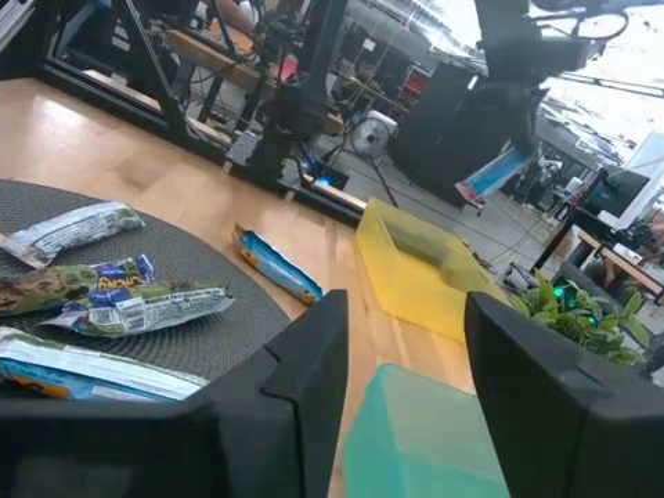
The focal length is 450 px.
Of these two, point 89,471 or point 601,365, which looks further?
point 601,365

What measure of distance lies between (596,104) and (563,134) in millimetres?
418

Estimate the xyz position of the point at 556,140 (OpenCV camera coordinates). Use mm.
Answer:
(2411, -1164, 4620)

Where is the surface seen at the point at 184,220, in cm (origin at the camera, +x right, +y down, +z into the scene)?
(-16.4, -3.2, 51.3)

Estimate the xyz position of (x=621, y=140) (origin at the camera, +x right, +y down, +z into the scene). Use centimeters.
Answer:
(288.5, -108.1, 423.0)

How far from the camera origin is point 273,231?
23.72 inches

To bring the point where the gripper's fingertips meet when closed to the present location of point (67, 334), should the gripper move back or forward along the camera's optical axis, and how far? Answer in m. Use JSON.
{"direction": "forward", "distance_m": 0.187}

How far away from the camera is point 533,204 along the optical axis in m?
4.85

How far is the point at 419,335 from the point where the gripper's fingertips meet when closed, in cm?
45.5

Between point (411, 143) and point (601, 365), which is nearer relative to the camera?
point (601, 365)

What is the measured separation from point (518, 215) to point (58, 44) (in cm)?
499.3

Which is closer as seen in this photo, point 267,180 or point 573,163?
point 267,180

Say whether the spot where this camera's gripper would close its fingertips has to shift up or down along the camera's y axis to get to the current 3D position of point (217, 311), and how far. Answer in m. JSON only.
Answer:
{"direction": "down", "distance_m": 0.036}

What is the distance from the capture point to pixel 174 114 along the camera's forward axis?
69.5cm

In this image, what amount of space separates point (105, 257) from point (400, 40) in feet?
16.39

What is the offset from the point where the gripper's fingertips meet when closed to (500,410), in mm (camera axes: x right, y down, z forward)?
(14, 13, -25)

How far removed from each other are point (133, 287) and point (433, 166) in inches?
201.31

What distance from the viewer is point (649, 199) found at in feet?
10.80

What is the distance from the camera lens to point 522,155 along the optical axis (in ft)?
1.73

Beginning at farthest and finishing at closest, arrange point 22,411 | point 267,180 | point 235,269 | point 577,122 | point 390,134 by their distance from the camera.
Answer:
point 390,134, point 577,122, point 267,180, point 235,269, point 22,411

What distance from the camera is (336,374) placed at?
94mm

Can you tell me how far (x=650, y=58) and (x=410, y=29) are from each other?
234.4 cm

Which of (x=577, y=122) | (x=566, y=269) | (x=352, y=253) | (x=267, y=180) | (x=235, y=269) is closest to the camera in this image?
(x=235, y=269)

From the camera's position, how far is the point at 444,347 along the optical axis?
0.55 meters

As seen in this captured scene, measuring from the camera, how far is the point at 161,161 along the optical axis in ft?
2.04

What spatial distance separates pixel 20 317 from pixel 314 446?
0.937 feet

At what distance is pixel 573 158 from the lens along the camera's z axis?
14.917ft
